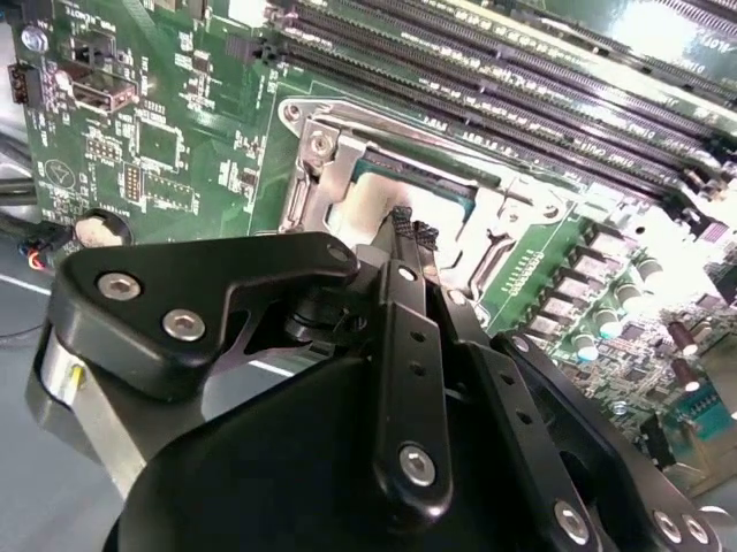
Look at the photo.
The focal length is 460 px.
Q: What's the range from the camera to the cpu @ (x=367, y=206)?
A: Roughly 161 millimetres.
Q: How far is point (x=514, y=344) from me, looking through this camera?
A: Roughly 118 millimetres.
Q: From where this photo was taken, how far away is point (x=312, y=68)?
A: Roughly 139 millimetres.
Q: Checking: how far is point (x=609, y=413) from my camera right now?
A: Roughly 214 millimetres.
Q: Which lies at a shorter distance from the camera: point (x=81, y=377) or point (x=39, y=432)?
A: Point (x=81, y=377).
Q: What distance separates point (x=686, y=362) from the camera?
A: Roughly 188 millimetres.
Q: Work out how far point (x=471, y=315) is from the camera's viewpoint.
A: Roughly 123 millimetres.
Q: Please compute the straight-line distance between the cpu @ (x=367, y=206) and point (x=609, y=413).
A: Roughly 155 millimetres.
